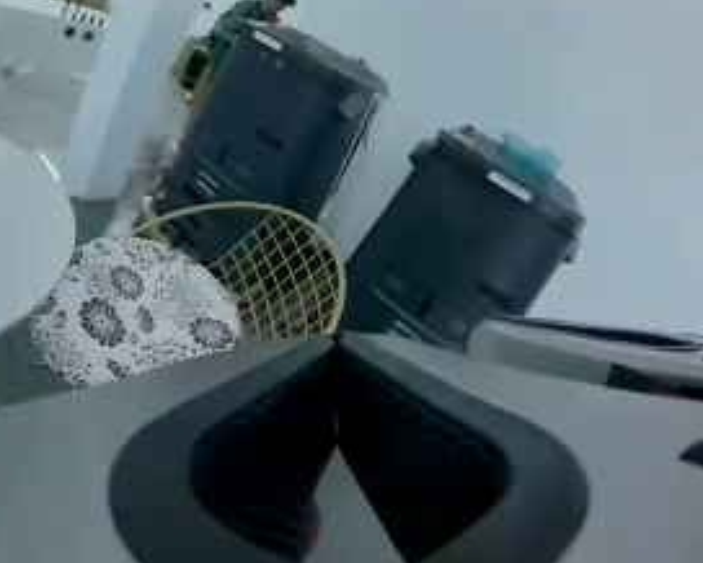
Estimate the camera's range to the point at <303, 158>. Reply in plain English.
The point at <303, 158> is at a depth of 4.2 ft.
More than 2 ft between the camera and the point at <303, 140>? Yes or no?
yes
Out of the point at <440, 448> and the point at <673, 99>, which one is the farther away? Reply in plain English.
Of the point at <440, 448> and the point at <673, 99>, the camera is farther from the point at <673, 99>.
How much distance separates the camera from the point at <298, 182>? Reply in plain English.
Looking through the camera, the point at <298, 182> is about 4.4 ft away.
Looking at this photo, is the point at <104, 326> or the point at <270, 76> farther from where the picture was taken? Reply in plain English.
Measured from the camera, the farther of the point at <104, 326> and the point at <270, 76> is the point at <270, 76>.
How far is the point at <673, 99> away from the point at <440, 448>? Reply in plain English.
Straight-line distance, the point at <673, 99> to the point at <440, 448>: 6.1 ft.
